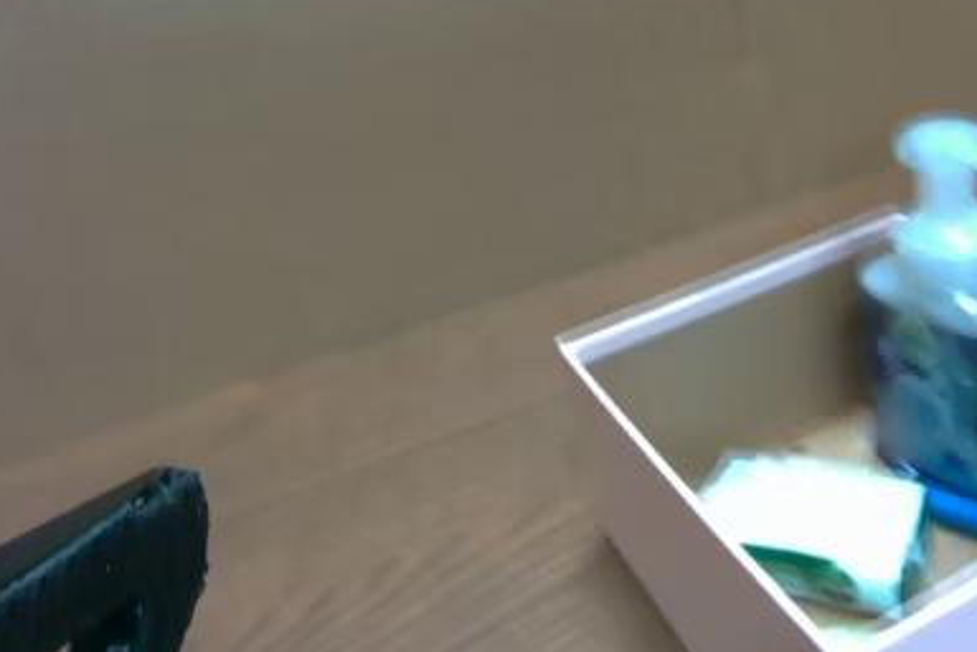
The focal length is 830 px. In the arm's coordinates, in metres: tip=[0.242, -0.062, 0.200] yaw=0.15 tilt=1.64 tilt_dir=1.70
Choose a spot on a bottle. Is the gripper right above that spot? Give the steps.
Bottle: at (957, 308)
Going straight down, the gripper lands: below the picture
Error right in the picture ~ 0.125 m
Error up in the picture ~ 0.211 m
Picture right, in the arm's axes = (cos(yaw), sin(yaw)) = (cos(0.15), sin(0.15)) = (0.989, 0.149)
Picture up, in the arm's axes = (-sin(yaw), cos(yaw)) = (-0.149, 0.989)
Move = error right * picture right + error up * picture up = 0.125 * (0.989, 0.149) + 0.211 * (-0.149, 0.989) = (0.092, 0.227) m
Goal = tip + move = (0.242, -0.062) + (0.092, 0.227) = (0.334, 0.165) m
Distance to move = sqrt(0.092**2 + 0.227**2) = 0.245 m
Lined up (within 0.02 m)? 0.245 >= 0.02, so no
